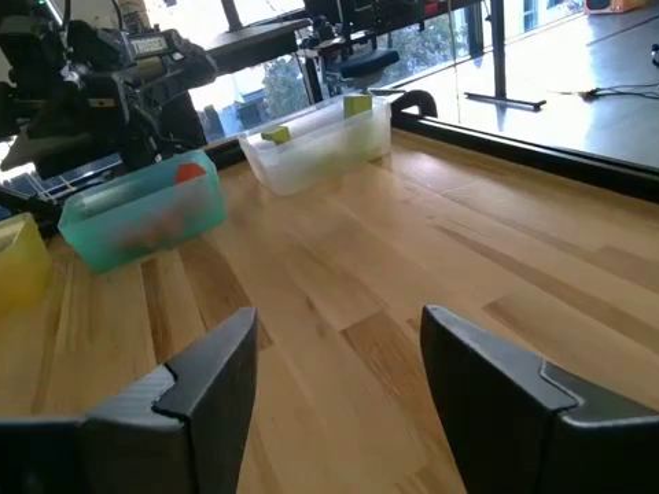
1. How much greater is the camera distance to the spot at (343, 354) than to the spot at (385, 448) (centimeters)?
About 6.6 centimetres
2. How much greater is the camera distance to the spot at (521, 126) than to the spot at (28, 376) (centimeters)?
About 252.1 centimetres
3. How much greater is the camera distance to the spot at (581, 169) than to the spot at (341, 472) (centimeters)?
About 19.8 centimetres
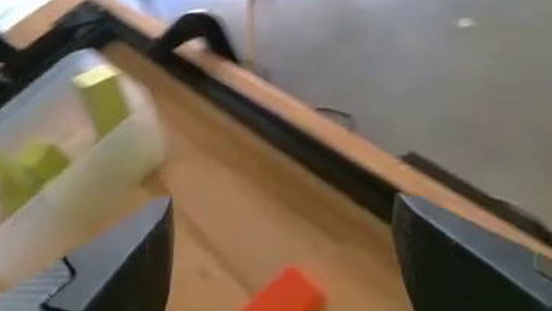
4. How much greater is the camera distance to the spot at (440, 144) than to the spot at (0, 175) (centimeters)?
About 99.8 centimetres
5. How much greater is the camera distance to the spot at (468, 157) than to the spot at (207, 235) (centimeters)?
About 98.6 centimetres
6. How much greater is the camera distance to the spot at (178, 24) than to the spot at (106, 177) (centimeters)?
About 8.7 centimetres
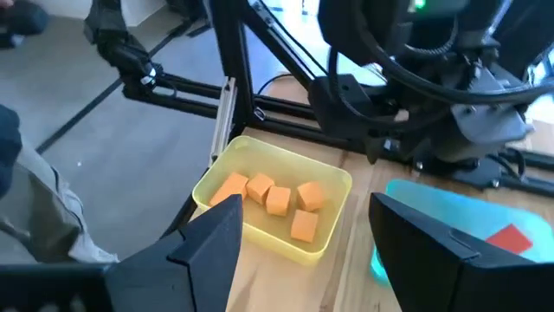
7. How much greater is the camera distance to the spot at (64, 31) than to the spot at (100, 200) (centimeters)?
About 122.8 centimetres
8. How much greater is the camera distance to the spot at (178, 63) than to the spot at (93, 113) (centimeters)?
About 33.7 centimetres
9. How much greater is the camera distance to the spot at (273, 291) than to the spot at (466, 142) (centimeters)?
About 15.5 centimetres
